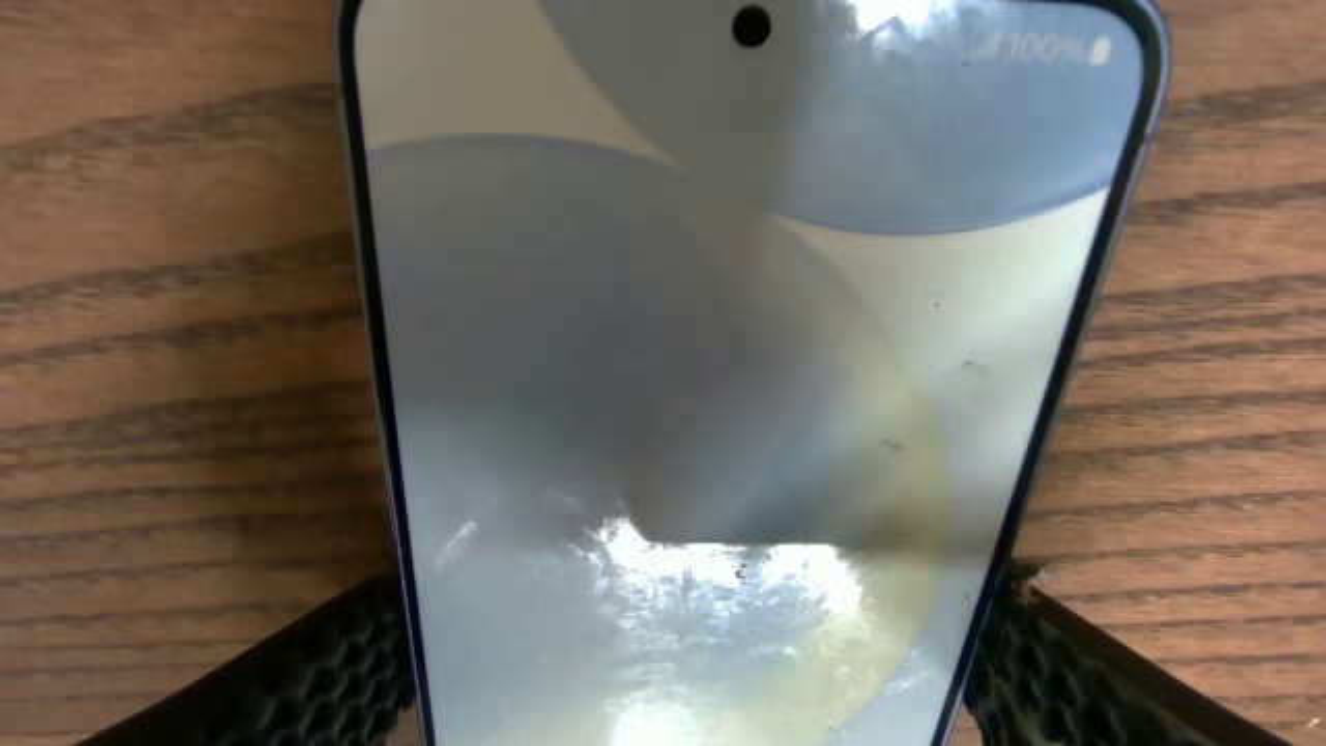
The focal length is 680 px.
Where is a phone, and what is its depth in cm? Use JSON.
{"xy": [738, 218], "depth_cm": 6.5}
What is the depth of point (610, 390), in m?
0.072
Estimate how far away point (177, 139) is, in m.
0.071
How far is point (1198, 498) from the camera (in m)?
0.089
